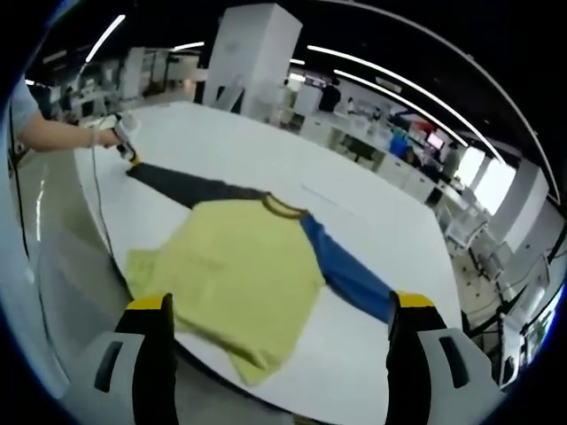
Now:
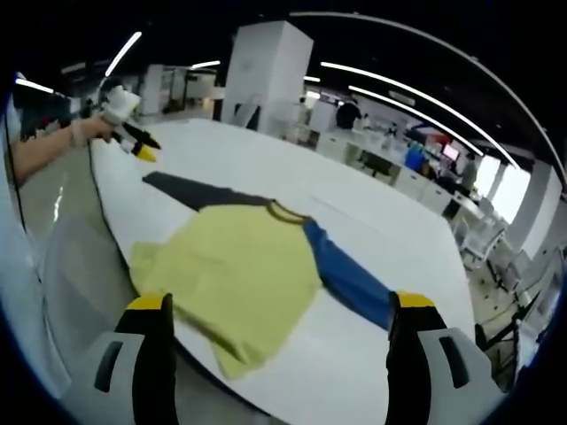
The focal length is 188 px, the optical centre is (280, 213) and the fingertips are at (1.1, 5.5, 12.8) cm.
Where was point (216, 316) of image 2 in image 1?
[228, 326]
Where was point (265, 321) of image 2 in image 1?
[276, 325]
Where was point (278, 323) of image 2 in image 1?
[288, 326]
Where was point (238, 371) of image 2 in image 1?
[257, 377]
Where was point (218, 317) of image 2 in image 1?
[229, 326]
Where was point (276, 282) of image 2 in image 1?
[281, 282]
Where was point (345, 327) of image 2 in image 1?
[349, 323]
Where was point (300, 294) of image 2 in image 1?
[304, 293]
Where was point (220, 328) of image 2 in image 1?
[234, 339]
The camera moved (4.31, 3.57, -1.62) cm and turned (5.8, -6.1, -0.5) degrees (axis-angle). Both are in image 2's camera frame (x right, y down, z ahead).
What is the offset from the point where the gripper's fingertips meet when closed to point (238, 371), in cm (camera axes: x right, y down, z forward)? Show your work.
In image 1: (257, 377)
Lens distortion: too large to triangulate
Estimated depth ≈ 18.5 cm
Right of the camera ≈ -5.8 cm
Down from the camera ≈ 21.8 cm
From the fingertips = (right, down, depth) − fingertips = (-5.8, 21.8, 18.5) − (1.1, 5.5, 12.8) = (-6.9, 16.3, 5.7) cm
Between the fingers? no
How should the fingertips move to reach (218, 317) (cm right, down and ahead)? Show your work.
In image 1: (229, 326)
Lens distortion: too large to triangulate
Estimated depth ≈ 24.4 cm
Right of the camera ≈ -9.4 cm
Down from the camera ≈ 15.9 cm
From the fingertips = (right, down, depth) − fingertips = (-9.4, 15.9, 24.4) − (1.1, 5.5, 12.8) = (-10.5, 10.4, 11.6) cm
Between the fingers? no
